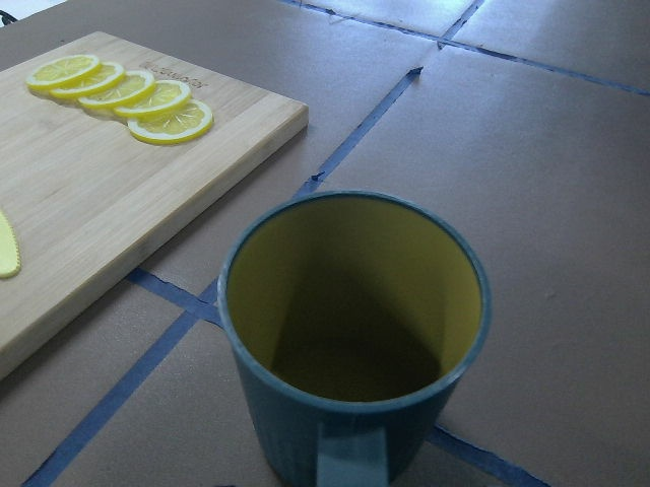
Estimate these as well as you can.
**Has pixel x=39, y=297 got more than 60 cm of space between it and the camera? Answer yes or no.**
No

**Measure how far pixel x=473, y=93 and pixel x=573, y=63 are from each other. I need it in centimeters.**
13.3 cm

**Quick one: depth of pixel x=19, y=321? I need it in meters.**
0.225 m from the camera.

